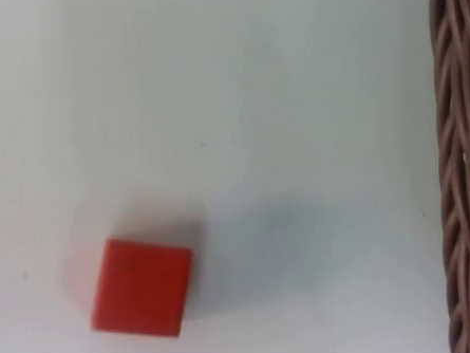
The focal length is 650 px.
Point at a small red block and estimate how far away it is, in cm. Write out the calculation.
Location: (144, 278)
Edges: (136, 333), (146, 244)
Apparent span = √((146 - 136)² + (333 - 244)²) = 90 px
Physical span ≈ 3.0 cm
Distance = focal length × physical span / apparent span = 650 × 3.0 / 90 = 21.7 cm
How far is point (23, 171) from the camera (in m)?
0.242
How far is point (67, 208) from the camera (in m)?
0.245
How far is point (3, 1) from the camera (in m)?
0.250
